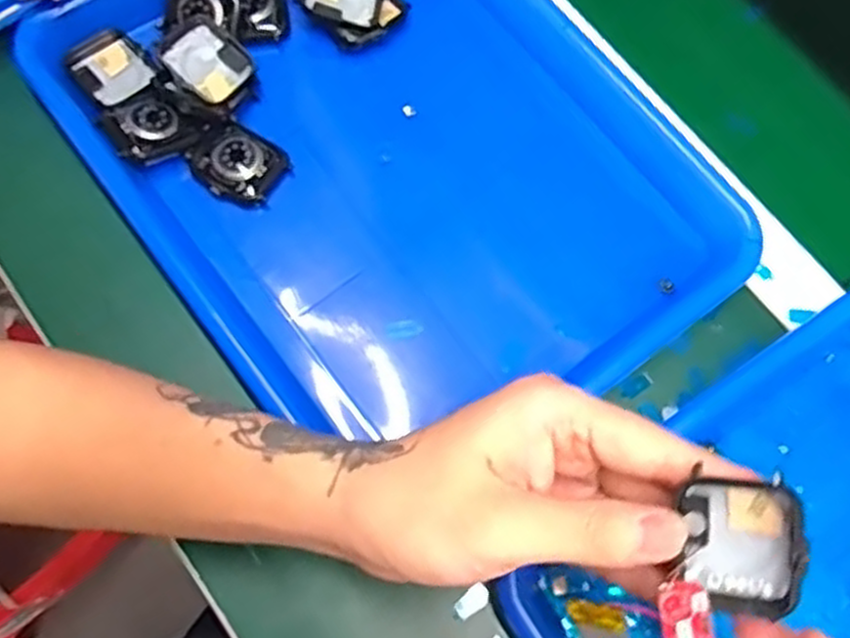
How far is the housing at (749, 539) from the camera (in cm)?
24.2
